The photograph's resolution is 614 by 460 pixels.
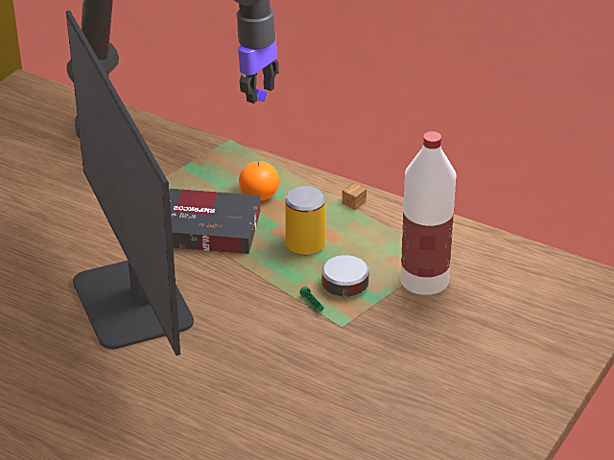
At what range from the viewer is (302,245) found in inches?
112.85

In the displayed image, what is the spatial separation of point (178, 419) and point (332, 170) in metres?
2.10

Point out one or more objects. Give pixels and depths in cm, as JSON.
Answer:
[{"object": "cube", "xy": [354, 195], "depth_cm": 297.6}, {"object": "can", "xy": [305, 219], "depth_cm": 283.0}]

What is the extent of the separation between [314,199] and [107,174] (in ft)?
1.26

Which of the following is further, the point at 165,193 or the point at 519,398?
the point at 519,398

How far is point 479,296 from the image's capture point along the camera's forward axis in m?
2.79

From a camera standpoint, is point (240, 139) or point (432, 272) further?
point (240, 139)

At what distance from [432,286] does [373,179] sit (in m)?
1.76

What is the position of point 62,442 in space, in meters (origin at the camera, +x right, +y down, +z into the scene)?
(-0.391, 0.340, 2.503)

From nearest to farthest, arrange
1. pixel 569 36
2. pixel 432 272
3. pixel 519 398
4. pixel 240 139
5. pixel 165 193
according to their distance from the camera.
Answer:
pixel 165 193
pixel 519 398
pixel 432 272
pixel 240 139
pixel 569 36

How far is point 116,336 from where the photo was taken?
2691 millimetres

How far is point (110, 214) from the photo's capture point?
9.039 feet

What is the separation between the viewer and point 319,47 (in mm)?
5120

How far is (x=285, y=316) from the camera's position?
2748 millimetres

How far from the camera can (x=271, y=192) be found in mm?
2988

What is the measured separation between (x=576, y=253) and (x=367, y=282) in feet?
5.17

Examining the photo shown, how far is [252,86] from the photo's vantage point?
9.682 ft

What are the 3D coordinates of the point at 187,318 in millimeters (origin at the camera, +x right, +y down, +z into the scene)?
(-208, 155, 2729)
